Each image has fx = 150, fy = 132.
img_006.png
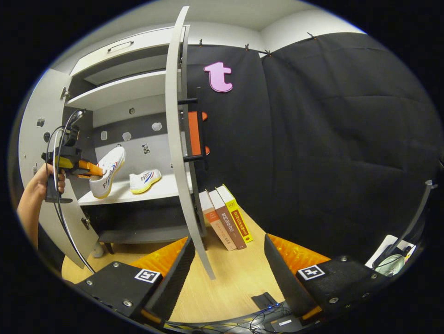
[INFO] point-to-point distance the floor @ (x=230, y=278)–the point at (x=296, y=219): 58.8cm
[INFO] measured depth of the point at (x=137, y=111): 59.4cm
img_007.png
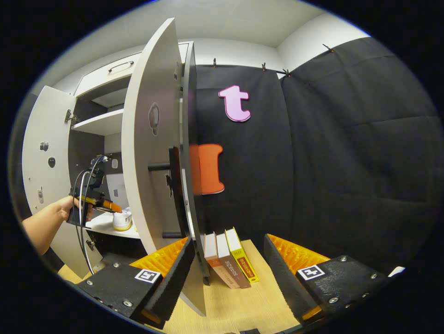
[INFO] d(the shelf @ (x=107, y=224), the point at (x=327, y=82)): 116.5cm
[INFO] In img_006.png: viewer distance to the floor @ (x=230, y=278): 38.9cm
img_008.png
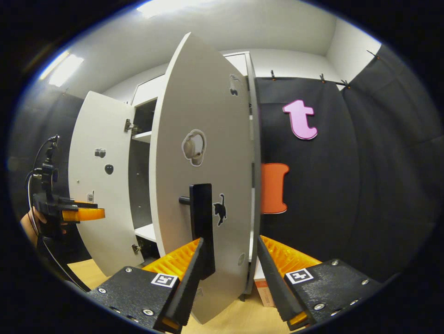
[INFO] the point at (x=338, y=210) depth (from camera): 52.2cm
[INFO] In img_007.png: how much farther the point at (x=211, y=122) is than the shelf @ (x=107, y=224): 31.6cm
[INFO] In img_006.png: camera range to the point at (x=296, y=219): 77.5cm
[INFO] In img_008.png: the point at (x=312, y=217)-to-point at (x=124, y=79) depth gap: 89.5cm
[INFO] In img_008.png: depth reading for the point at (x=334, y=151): 56.7cm
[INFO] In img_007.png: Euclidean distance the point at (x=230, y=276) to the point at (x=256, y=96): 98.1cm
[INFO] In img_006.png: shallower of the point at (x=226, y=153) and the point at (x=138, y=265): the point at (x=138, y=265)
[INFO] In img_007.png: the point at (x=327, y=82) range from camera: 44.5cm
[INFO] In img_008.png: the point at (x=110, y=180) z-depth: 42.0cm
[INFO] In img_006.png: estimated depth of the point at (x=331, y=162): 55.4cm
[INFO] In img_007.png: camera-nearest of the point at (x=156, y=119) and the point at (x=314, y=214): the point at (x=156, y=119)
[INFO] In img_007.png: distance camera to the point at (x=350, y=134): 41.2cm
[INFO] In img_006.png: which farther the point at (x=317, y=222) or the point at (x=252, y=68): the point at (x=252, y=68)
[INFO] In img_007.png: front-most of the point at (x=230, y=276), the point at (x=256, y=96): the point at (x=230, y=276)
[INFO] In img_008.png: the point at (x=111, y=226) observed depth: 39.0cm
